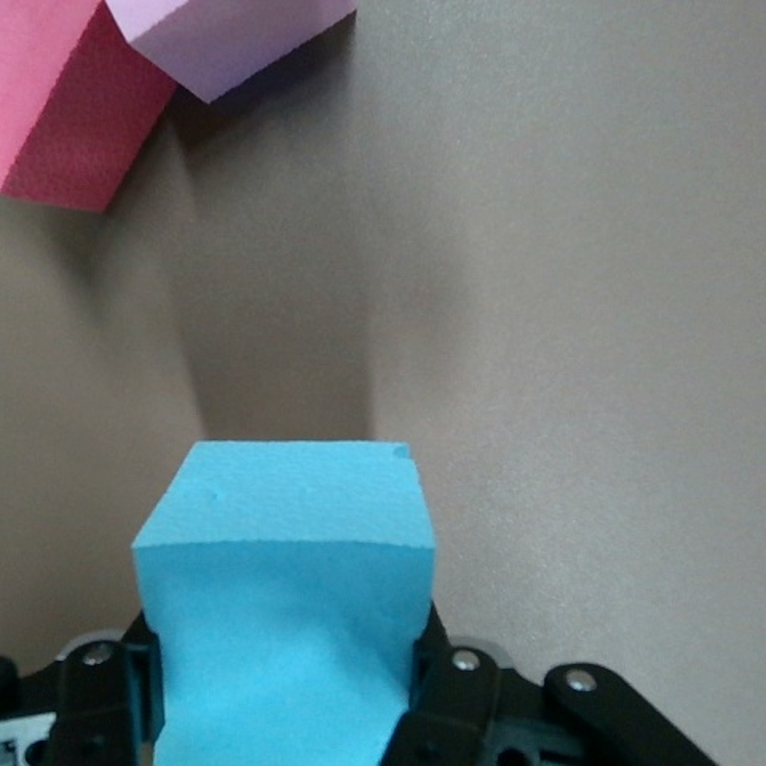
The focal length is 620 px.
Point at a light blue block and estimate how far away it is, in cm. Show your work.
Position in the image: (283, 551)
Edge pixels: (142, 604), (430, 604)
Size in the image = 430 - 142 = 288 px
Actual size ≈ 5.8 cm
Distance = focal length · actual size / size in the image = 620 · 5.8 / 288 = 12.5 cm
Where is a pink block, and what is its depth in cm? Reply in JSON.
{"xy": [31, 91], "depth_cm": 16.5}
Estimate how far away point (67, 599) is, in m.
0.26
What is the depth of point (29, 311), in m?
0.24
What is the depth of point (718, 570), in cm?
22.3
